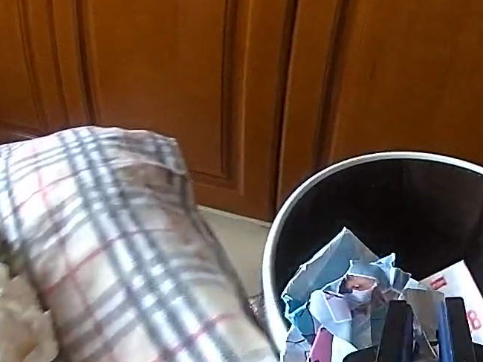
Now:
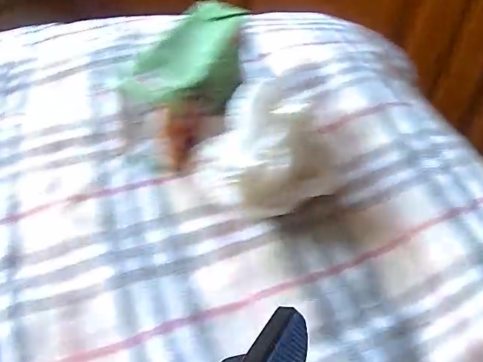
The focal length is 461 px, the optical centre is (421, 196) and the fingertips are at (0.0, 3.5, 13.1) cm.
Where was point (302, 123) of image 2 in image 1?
[5, 305]
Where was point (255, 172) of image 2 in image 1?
out of view
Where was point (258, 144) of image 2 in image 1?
out of view
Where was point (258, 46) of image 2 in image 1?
[14, 197]
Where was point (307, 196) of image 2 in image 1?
out of view
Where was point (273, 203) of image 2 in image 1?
out of view
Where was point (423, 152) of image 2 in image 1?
[142, 288]
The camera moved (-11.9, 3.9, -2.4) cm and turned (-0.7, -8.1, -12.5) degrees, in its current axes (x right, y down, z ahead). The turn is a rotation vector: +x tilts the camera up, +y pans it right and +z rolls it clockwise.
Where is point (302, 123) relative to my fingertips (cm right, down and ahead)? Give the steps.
Same point in image 1: (5, 305)
Lens distortion: too large to triangulate
Estimated depth ≈ 18.1 cm
Right of the camera ≈ -4.8 cm
Down from the camera ≈ -3.0 cm
From the fingertips = (right, down, depth) - fingertips = (-4.8, -3.0, 18.1) - (0.0, 3.5, 13.1) = (-4.8, -6.5, 5.0) cm
Between the fingers? no
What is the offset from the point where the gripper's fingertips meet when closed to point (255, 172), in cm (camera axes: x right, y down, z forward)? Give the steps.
Same point in image 1: out of view, so can't triangulate
Estimated depth ≈ 17.0 cm
Right of the camera ≈ -6.4 cm
Down from the camera ≈ -0.9 cm
From the fingertips = (right, down, depth) - fingertips = (-6.4, -0.9, 17.0) - (0.0, 3.5, 13.1) = (-6.4, -4.4, 3.9) cm
Between the fingers? no
